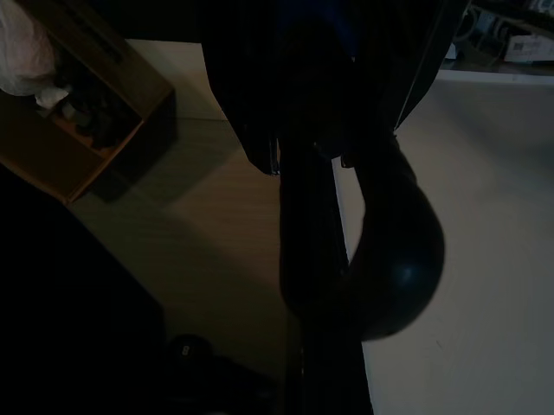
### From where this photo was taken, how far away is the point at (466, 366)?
18.8cm

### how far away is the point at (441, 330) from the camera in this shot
20.6cm

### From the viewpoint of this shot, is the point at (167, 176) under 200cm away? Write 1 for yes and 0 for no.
1

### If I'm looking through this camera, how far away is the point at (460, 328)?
20.8cm

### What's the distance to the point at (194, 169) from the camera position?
79.3cm

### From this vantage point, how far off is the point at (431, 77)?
7.0cm

